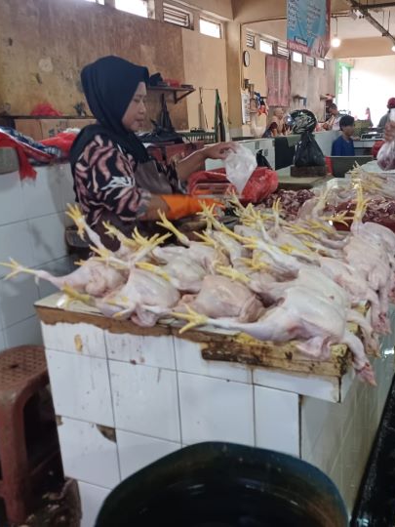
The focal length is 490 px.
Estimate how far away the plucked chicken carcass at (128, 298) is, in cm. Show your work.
Edges: (82, 266), (181, 296)
Real size ≈ 28.9 cm
Size in the image = sqrt((181 - 82)^2 + (296 - 266)^2) = 103 px
Distance from the camera = focal length * real size / size in the image = 490 * 28.9 / 103 = 137.5 cm
